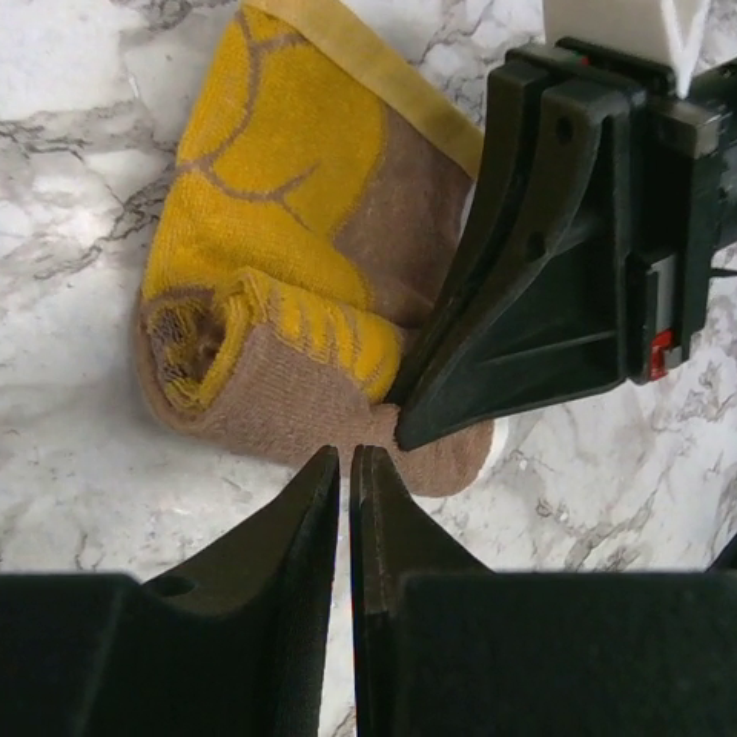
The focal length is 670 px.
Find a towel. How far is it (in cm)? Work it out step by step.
Position in the image: (330, 152)
Edge pixels: (293, 465), (387, 46)
Apparent size = sqrt((387 - 293)**2 + (465 - 46)**2) = 429 px
True size ~ 14.6 cm
Depth = focal length * true size / apparent size = 670 * 14.6 / 429 = 22.8 cm
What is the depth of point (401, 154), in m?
0.247
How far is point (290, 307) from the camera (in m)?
0.184
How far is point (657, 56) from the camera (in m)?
0.174
